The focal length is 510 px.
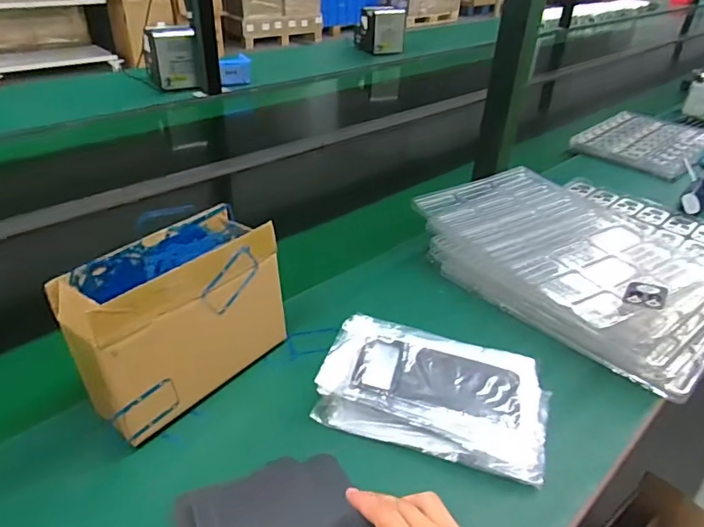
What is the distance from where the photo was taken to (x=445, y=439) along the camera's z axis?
0.449 meters

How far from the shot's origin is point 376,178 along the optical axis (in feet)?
8.259

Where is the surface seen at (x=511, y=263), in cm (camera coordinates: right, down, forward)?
(19.2, 0.1, 60.9)

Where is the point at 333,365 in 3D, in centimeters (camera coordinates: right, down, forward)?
(-1.8, 9.9, 49.1)

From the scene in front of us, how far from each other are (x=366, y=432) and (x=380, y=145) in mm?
2085

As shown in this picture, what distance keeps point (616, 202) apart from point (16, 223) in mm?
1076

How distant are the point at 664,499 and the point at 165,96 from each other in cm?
153.7

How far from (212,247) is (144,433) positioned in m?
0.178

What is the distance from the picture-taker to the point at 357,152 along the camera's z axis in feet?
8.235

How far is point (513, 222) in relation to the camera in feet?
2.264

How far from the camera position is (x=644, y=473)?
1.080 metres

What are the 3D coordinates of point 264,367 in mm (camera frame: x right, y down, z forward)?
(-93, 111, 538)

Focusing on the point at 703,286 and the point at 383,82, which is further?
the point at 383,82

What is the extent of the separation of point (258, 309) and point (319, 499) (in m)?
0.194

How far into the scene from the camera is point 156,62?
1345 millimetres

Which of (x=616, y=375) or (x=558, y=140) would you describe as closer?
(x=616, y=375)

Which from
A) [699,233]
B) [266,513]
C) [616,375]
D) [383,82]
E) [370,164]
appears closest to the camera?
[266,513]

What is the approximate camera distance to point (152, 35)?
130.9cm

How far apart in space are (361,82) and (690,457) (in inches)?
59.40

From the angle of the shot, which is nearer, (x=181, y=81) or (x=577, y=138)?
(x=577, y=138)

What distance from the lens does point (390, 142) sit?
7.802 feet

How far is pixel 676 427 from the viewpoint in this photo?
110.4cm

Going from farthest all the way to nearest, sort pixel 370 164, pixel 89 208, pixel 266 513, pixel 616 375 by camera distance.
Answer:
pixel 370 164 → pixel 89 208 → pixel 616 375 → pixel 266 513
